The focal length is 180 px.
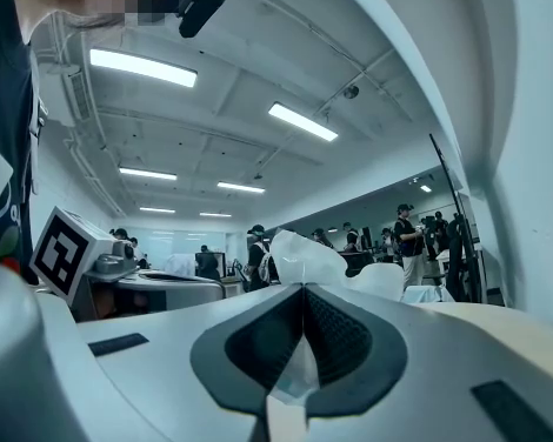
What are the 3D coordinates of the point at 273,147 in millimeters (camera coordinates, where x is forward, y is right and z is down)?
(3694, -98, -1600)

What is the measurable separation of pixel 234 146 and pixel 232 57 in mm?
2312

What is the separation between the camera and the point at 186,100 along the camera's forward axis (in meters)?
2.34

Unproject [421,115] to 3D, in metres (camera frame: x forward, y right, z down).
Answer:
(2.164, 2.576, -1.853)

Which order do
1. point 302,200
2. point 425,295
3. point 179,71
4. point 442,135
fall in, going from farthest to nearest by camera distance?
point 302,200, point 442,135, point 179,71, point 425,295

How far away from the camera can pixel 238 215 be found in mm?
6385

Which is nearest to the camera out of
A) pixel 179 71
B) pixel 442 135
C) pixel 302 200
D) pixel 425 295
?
pixel 425 295

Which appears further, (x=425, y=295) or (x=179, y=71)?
(x=179, y=71)

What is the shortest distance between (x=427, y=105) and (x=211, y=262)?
3.89 m

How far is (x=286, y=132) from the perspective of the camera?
3.21 meters

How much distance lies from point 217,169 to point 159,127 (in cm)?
201.2

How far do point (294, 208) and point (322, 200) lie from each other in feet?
3.72

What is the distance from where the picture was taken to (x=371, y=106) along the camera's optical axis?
227.7cm

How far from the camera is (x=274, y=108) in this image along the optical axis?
6.402ft

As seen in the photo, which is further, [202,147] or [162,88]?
[202,147]

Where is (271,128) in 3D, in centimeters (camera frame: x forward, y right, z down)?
(310.9, -14.5, -174.1)

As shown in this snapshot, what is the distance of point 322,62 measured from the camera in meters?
1.63

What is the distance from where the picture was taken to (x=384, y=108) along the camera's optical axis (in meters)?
2.30

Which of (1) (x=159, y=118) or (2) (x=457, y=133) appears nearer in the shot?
(2) (x=457, y=133)

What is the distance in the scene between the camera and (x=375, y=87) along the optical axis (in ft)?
6.15

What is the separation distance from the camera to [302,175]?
4.97 metres

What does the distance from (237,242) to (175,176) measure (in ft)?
10.12

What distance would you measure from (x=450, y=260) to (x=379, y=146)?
2.83m
